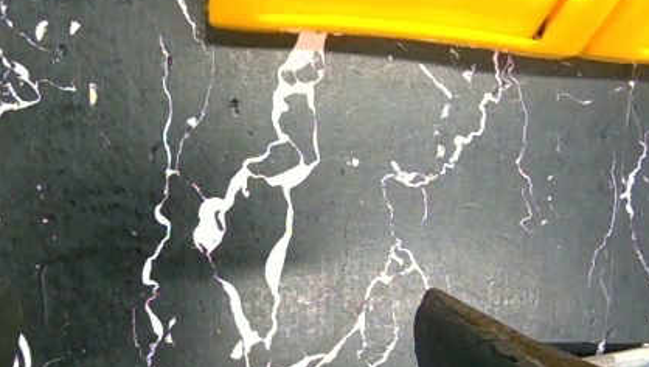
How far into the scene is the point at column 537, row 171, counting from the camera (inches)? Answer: 10.4 in
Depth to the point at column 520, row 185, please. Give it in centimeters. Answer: 26.4 cm
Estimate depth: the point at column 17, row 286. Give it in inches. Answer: 9.2 in
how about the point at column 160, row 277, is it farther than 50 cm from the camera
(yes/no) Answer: no
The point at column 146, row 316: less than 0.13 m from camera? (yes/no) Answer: no
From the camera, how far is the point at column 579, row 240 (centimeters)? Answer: 27.0 cm
